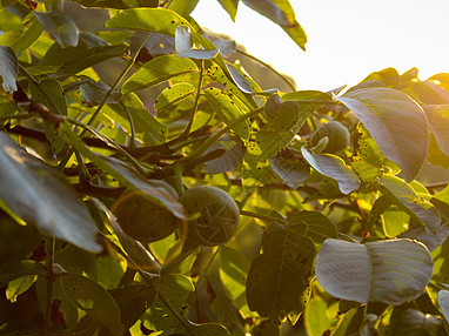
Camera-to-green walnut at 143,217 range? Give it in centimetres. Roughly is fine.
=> approximately 55 centimeters
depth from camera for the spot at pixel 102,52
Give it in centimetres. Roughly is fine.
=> approximately 75 centimeters
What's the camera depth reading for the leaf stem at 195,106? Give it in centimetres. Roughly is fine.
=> approximately 66 centimeters
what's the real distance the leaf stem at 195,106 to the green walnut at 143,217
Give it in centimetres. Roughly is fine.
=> approximately 14 centimeters
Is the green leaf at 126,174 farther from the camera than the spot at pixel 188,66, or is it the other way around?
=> the spot at pixel 188,66
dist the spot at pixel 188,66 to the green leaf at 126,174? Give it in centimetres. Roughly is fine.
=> approximately 22 centimeters
